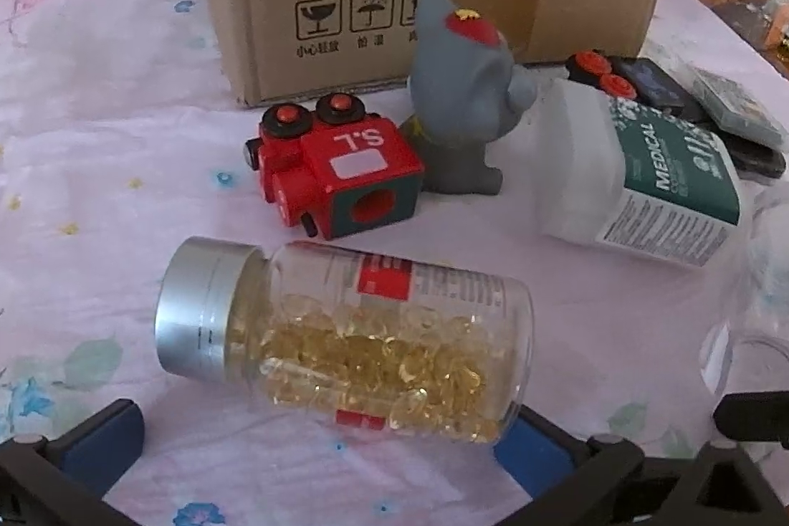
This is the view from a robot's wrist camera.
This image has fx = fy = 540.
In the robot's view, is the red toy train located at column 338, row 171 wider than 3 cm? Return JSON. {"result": true}
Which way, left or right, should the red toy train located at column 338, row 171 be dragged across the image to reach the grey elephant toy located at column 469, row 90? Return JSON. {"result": "right"}
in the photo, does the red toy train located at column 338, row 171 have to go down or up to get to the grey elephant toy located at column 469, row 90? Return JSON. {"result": "up"}
